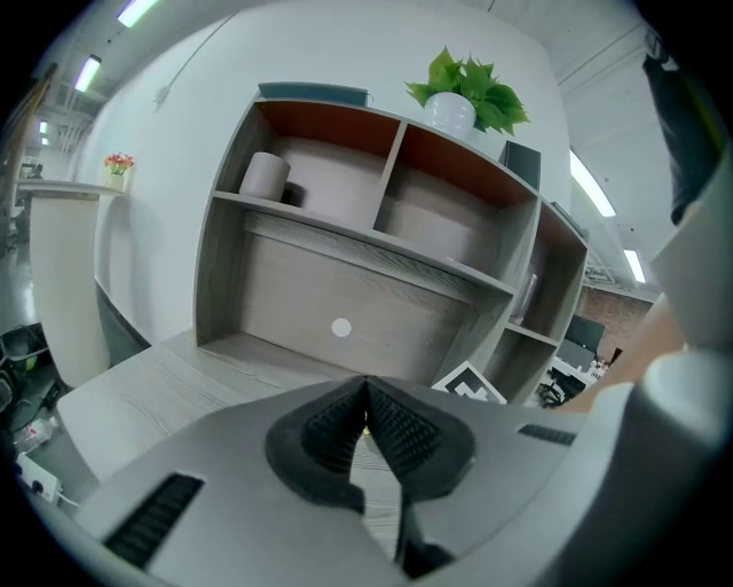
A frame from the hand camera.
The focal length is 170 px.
[request] What's the depth of the spot at pixel (241, 314) in this frame in centimetres? Answer in JSON.
[reply] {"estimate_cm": 41.8}
[request] Is it the case that the spot at pixel (416, 189) lies farther from the camera than the spot at pixel (387, 145)? Answer in JSON.
[reply] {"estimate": true}
[request] Is it the case that the spot at pixel (324, 189) lies farther from the camera than the spot at pixel (246, 328)? Answer in JSON.
[reply] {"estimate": false}
[request] In three-dimensional space, how far apart are the spot at pixel (354, 304) and the spot at pixel (416, 189) in centimetres? Answer in JSON.
[reply] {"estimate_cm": 31.4}
[request] If I drew a straight line from the spot at pixel (446, 236) to the spot at pixel (387, 145), how long would it be in centimetres? Answer in JSON.
[reply] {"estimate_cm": 24.5}
